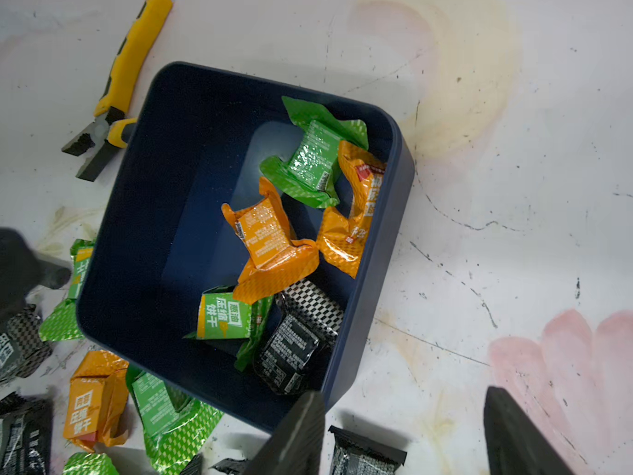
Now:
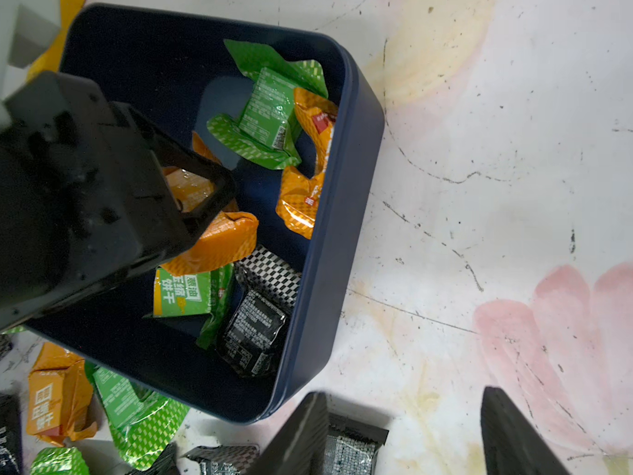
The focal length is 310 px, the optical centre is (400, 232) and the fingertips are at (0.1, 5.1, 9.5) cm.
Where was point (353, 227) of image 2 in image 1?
[384, 263]
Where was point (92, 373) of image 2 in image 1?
[131, 383]
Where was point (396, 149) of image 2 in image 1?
[424, 196]
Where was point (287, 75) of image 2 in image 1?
[334, 128]
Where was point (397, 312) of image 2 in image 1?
[418, 342]
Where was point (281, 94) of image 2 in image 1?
[327, 144]
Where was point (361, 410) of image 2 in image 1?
[381, 432]
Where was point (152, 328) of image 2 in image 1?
[192, 345]
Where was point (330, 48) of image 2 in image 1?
[376, 113]
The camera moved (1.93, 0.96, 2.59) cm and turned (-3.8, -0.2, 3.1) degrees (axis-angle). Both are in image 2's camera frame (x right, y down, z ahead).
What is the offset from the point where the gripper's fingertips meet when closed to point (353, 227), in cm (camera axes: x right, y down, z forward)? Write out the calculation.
Same point in image 1: (384, 263)
Lens distortion: small
Corrected for the turn = (384, 263) rotated by (3.8, 0.2, -3.1) degrees = (386, 243)
Disparity in x = 386 − 353 = 33 px
Pixels from centre = 386 − 400 = -14 px
Depth = (focal length × move right − pixels from centre × move ahead) / disparity = (310 × 1.93 − (-14) × 2.59) / 33 = (598.3 − (-36.26)) / 33 = 634.56 / 33 = 19.2 cm
Right of the camera = (x − centre x) × depth / focal length = (353 − 400) × 19.2 / 310 = -2.9 cm
Down from the camera = (y − centre y) × depth / focal length = (227 − 232) × 19.2 / 310 = -0.3 cm
Offset = (right, down, depth) − fingertips = (-2.9, -0.3, 19.2) − (0.1, 5.1, 9.5) = (-3.0, -5.4, 9.7) cm
If I closed now, would that point be between the fingertips? no
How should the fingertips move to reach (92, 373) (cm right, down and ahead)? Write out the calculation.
Same point in image 1: (131, 383)
Lens distortion: small
Corrected for the turn = (131, 383) rotated by (3.8, 0.2, -3.1) degrees = (149, 372)
Disparity in x = 149 − 92 = 57 px
Pixels from centre = 149 − 400 = -251 px
Depth = (focal length × move right − pixels from centre × move ahead) / disparity = (310 × 1.93 − (-251) × 2.59) / 57 = (598.3 − (-650.09)) / 57 = 1248.39 / 57 = 21.9 cm
Right of the camera ≈ -21.9 cm
Down from the camera ≈ 9.4 cm
Offset = (right, down, depth) − fingertips = (-21.9, 9.4, 21.9) − (0.1, 5.1, 9.5) = (-22.0, 4.3, 12.4) cm
If I closed now, would that point be between the fingertips? no
